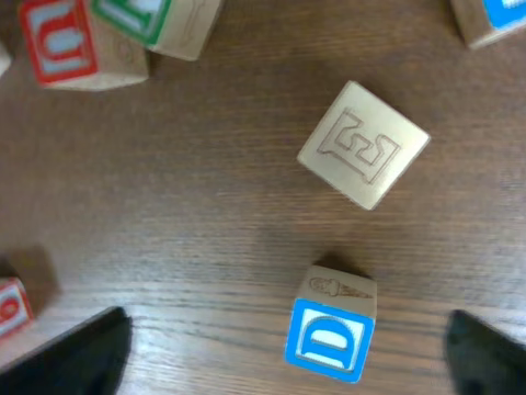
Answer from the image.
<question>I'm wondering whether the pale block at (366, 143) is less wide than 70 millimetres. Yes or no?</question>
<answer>Yes</answer>
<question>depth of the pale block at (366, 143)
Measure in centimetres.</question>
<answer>11.3</answer>
